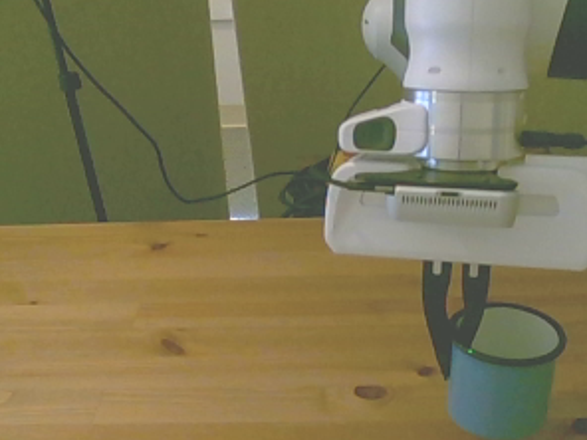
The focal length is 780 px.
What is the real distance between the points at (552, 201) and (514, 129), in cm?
5.8
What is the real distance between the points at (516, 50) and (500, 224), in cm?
12.0
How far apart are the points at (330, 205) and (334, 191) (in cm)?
1.1
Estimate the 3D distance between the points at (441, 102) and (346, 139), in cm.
7.4
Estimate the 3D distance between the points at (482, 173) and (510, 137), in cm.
3.1
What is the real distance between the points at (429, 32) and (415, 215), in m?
0.129
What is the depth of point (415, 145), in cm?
53.8
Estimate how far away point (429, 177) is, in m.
0.556
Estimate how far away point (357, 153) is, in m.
0.562
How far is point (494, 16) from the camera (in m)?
0.501
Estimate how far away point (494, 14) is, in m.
0.501
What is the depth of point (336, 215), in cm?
58.7
